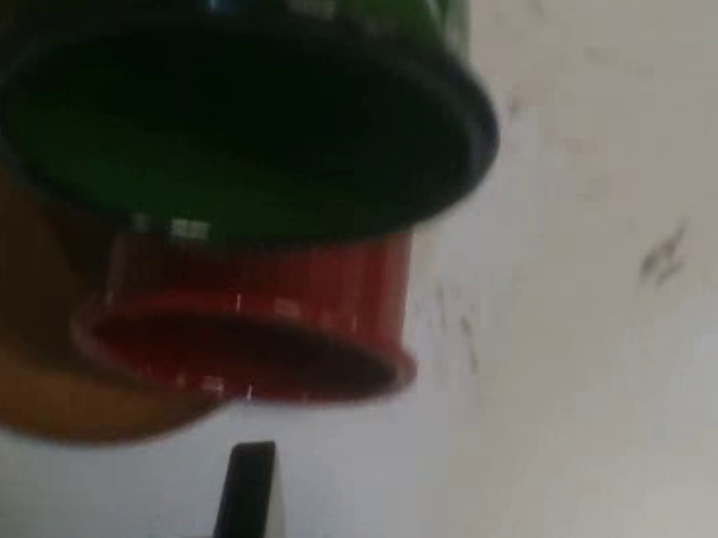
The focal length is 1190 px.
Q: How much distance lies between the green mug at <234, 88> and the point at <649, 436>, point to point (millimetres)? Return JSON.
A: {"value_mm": 234}
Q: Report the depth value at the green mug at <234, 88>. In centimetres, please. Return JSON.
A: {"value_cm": 24}
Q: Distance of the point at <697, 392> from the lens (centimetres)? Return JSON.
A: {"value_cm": 42}
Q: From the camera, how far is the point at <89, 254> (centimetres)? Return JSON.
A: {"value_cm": 38}
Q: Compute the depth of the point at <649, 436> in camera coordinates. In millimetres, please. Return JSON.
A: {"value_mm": 412}
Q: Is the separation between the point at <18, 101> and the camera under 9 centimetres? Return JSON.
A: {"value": false}
